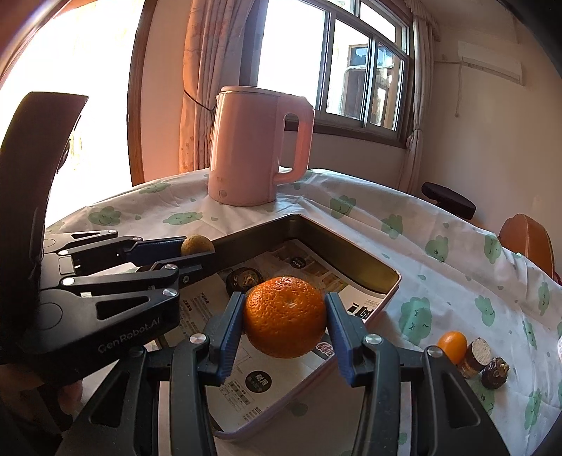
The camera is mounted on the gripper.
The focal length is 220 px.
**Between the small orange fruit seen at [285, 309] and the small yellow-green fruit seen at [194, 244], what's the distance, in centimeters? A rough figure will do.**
Roughly 9cm in a straight line.

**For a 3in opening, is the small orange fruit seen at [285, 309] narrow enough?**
yes

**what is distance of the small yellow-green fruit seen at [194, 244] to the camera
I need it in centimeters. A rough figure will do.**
Somewhere near 15cm.

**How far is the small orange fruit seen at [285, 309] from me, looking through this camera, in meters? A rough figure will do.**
Depth: 0.10m.

